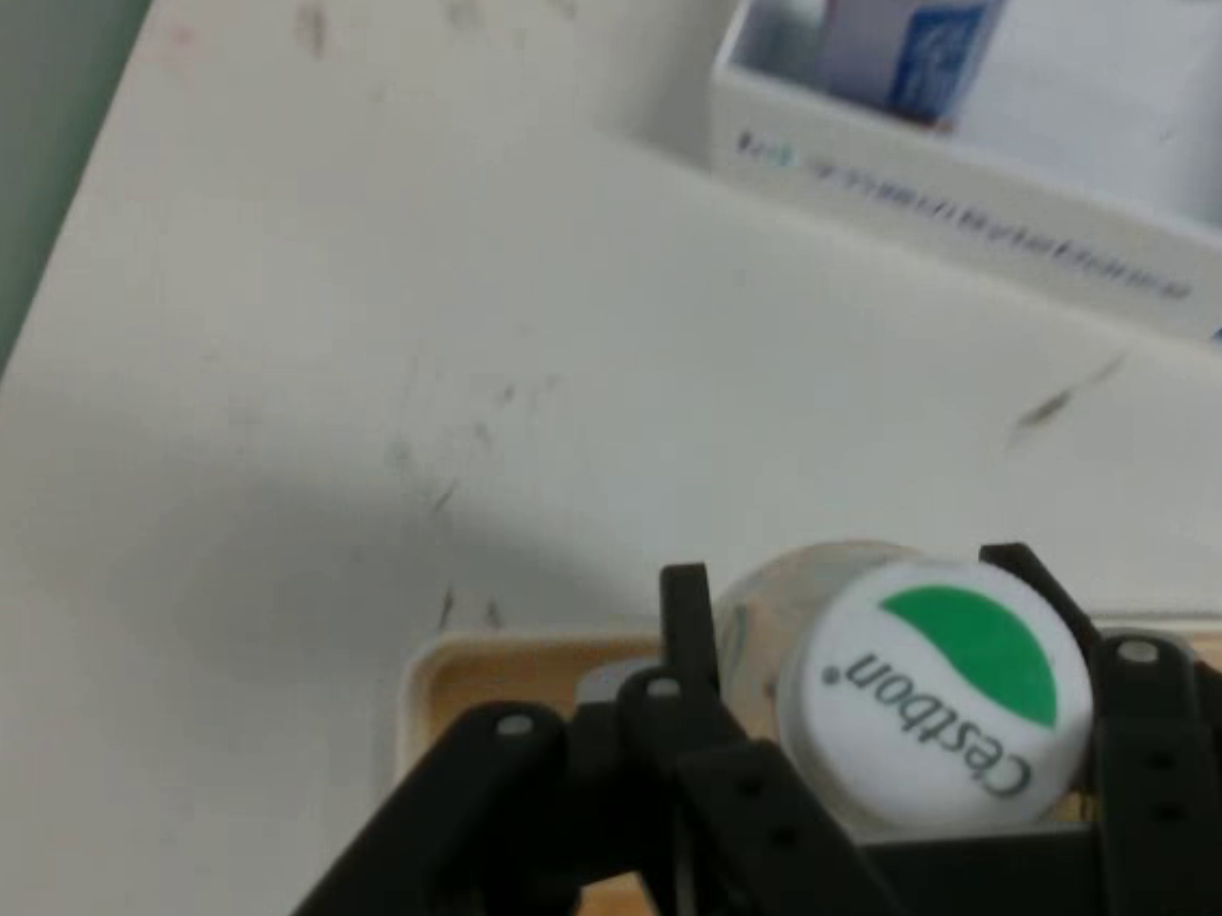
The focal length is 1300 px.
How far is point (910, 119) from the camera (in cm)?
40.2
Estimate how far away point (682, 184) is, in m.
0.471
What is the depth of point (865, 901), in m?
0.098
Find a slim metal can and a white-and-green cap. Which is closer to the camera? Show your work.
Slim metal can: pixel (908, 22), depth ≈ 34.9 cm
White-and-green cap: pixel (936, 692), depth ≈ 14.7 cm
Depths: 14.7 < 34.9
Answer: white-and-green cap
